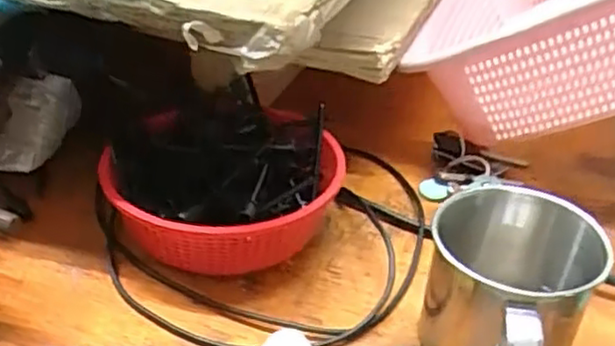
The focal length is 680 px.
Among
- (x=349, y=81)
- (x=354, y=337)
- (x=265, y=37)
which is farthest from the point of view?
(x=349, y=81)

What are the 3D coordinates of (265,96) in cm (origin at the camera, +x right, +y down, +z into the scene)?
(-3.0, -5.2, 47.4)

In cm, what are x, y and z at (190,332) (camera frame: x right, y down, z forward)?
(-5.8, 7.9, 32.9)

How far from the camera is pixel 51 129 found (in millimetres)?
439

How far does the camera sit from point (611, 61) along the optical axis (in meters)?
0.41

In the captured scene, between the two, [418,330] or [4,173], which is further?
[4,173]

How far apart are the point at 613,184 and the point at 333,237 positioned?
0.20 m

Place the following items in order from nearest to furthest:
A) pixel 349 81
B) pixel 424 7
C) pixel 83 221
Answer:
1. pixel 83 221
2. pixel 349 81
3. pixel 424 7

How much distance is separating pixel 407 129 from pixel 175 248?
20.9cm

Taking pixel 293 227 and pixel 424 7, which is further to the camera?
pixel 424 7

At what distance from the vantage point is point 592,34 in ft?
1.30

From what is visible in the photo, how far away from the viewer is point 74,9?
12.42 inches

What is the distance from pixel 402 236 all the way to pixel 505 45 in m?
0.13

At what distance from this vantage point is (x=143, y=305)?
0.34 metres

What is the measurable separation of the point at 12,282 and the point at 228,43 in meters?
0.18

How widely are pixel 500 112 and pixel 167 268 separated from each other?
9.45 inches

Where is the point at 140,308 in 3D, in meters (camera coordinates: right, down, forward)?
(-0.087, 0.070, 0.342)

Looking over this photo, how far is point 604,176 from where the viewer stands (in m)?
0.47

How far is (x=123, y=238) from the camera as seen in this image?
0.38 meters

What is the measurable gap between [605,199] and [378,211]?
150 millimetres

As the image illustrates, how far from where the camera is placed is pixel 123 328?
0.33m

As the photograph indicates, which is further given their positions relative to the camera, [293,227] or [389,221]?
[389,221]

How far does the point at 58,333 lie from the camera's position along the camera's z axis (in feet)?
1.07
